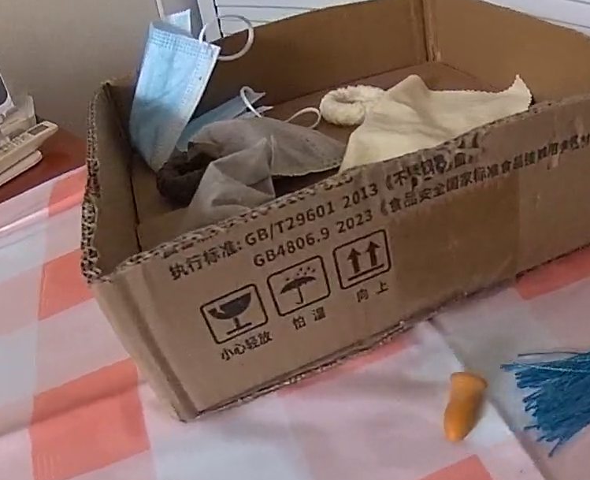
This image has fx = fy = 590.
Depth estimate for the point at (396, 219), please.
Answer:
Approximately 20 cm.
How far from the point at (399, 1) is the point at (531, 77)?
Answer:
Roughly 13 cm.
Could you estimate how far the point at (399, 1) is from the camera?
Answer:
Roughly 41 cm.
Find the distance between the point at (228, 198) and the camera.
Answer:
Maybe 23 cm.
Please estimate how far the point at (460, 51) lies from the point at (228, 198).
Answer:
Roughly 25 cm in a straight line.
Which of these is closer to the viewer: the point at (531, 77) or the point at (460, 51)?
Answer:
It looks like the point at (531, 77) is nearer.
